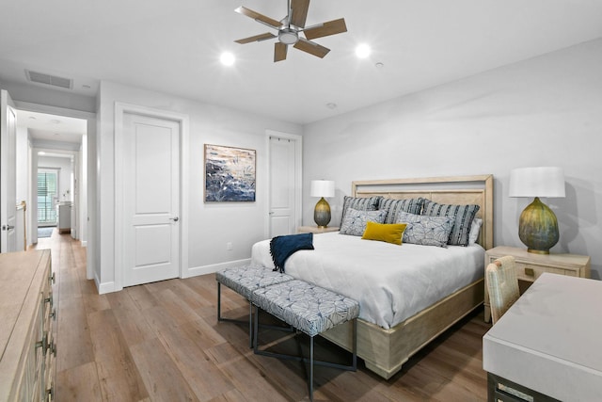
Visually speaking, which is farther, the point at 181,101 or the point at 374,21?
the point at 181,101

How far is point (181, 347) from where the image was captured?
228 cm

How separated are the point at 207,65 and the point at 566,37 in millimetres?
3407

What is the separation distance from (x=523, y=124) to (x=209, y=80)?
11.5ft

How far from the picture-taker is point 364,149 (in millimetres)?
4453

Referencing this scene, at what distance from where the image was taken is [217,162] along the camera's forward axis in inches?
174

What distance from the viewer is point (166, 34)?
2471 millimetres

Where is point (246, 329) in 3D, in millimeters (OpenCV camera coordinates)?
(-494, 1168, 2600)

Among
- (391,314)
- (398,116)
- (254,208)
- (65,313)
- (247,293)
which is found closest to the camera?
(391,314)

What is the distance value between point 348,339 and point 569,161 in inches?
105

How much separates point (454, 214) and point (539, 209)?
710 mm

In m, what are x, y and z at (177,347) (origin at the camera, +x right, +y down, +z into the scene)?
(-0.99, 1.17, 2.28)

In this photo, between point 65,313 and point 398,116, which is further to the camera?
point 398,116

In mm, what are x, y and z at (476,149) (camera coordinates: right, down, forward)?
(2012, -593, 3266)

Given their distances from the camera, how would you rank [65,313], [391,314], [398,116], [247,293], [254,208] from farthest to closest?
[254,208] > [398,116] > [65,313] > [247,293] > [391,314]

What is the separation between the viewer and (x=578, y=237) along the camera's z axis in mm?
2641

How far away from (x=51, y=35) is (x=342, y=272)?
3205 mm

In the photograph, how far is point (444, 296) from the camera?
2.39 metres

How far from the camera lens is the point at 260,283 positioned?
236 cm

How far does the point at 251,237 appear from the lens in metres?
4.84

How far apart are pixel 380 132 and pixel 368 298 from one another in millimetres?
2924

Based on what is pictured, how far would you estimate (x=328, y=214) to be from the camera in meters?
4.76
